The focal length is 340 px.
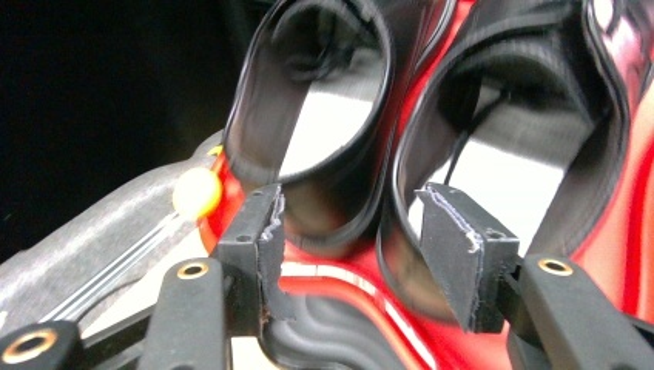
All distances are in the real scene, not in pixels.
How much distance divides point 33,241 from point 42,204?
0.177 meters

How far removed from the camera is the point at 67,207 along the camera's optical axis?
1.388 m

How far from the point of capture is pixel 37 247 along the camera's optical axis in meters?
1.315

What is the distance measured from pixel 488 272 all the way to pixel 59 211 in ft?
5.671

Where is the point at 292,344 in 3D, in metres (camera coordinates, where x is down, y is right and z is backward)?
(0.185, -0.039, -0.387)

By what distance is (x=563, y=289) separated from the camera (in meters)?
0.061

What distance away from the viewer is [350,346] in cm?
38.3

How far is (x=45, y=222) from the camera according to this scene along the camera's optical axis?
135.0 cm

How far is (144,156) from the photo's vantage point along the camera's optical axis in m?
1.536

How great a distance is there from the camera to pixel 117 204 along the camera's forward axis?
1443mm

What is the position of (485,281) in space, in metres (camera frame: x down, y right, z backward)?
(0.022, 0.036, -0.076)

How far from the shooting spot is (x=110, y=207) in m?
1.433

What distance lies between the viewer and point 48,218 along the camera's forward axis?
4.435ft

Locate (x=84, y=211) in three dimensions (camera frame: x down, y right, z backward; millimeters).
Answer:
(118, -1044, -1433)
